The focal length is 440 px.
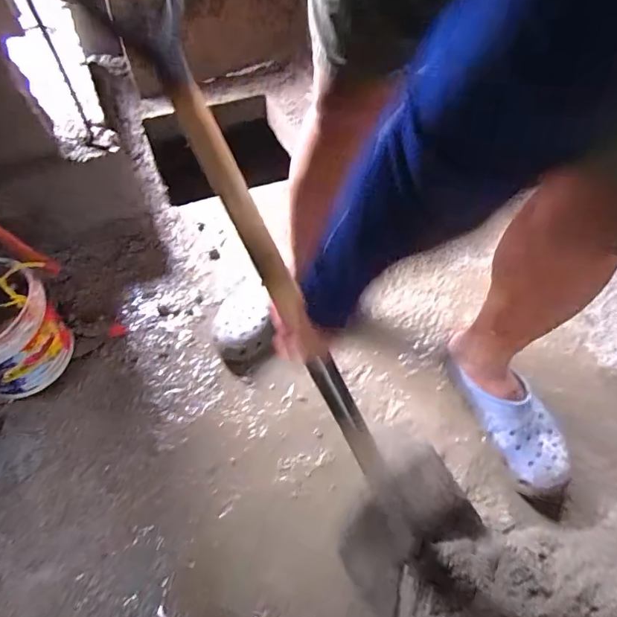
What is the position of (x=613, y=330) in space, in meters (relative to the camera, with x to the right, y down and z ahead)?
(0.614, 0.039, 0.947)

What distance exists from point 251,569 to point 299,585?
2.94 inches

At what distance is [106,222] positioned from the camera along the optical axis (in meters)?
1.00

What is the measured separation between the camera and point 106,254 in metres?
0.98

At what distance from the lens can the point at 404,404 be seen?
84.2 cm

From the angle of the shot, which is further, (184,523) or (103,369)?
(103,369)

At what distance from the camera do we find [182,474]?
747 millimetres

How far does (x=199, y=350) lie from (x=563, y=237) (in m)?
0.65

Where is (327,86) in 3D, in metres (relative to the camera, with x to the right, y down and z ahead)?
(0.023, -0.282, 0.536)

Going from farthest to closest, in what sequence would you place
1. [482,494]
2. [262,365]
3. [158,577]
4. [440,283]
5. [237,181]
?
[440,283], [262,365], [482,494], [158,577], [237,181]

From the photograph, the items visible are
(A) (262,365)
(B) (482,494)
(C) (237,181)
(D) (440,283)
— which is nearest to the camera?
(C) (237,181)

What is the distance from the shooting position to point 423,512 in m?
0.68

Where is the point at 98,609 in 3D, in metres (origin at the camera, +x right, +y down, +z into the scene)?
(-0.307, 0.433, 0.645)

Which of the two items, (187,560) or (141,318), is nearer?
(187,560)

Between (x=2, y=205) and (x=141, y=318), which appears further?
(x=141, y=318)

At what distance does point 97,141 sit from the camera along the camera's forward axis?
33.61 inches

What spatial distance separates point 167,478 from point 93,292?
440 millimetres

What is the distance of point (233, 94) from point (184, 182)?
0.40 m

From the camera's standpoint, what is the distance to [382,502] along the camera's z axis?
66.0 cm

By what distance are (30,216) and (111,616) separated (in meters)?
0.69

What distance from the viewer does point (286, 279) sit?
1.818 feet

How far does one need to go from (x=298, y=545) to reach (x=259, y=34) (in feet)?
4.86

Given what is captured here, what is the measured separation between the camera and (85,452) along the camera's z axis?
754 millimetres
